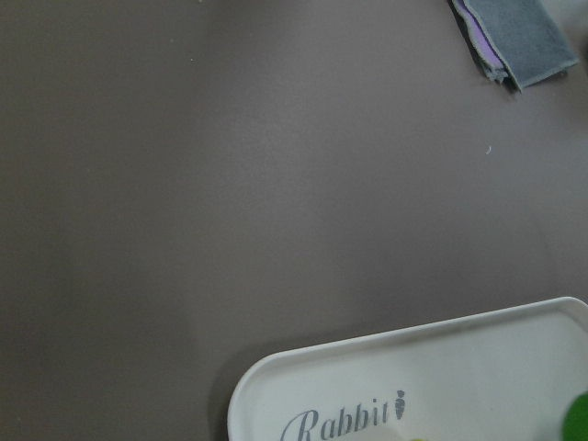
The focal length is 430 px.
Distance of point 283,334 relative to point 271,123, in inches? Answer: 5.8 in
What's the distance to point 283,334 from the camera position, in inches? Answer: 10.3 in
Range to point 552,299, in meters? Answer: 0.333 m
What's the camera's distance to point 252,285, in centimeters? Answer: 26.4 cm
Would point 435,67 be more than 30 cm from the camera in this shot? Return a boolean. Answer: True
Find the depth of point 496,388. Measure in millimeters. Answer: 301 mm
